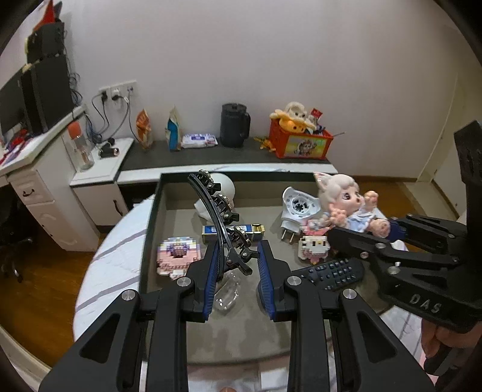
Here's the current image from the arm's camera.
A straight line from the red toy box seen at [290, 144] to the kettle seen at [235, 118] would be 32.2 cm long.
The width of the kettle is 15.3 cm.
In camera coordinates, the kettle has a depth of 88.2 cm.
